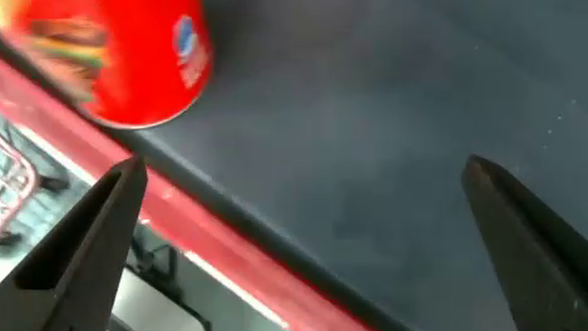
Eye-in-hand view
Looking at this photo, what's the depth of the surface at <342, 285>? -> The camera is 172 millimetres from the surface at <342, 285>.
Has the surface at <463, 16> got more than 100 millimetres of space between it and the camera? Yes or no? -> yes
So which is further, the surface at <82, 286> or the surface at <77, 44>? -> The more distant is the surface at <77, 44>.
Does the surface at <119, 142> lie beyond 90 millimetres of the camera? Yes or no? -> yes
